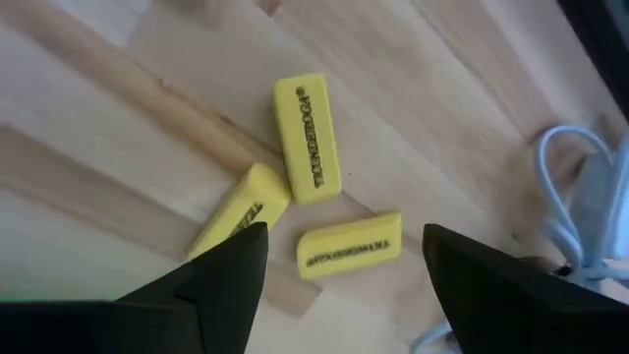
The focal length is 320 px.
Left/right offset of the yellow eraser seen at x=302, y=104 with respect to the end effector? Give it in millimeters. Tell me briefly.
About 16 mm left.

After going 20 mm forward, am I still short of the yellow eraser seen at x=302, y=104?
yes

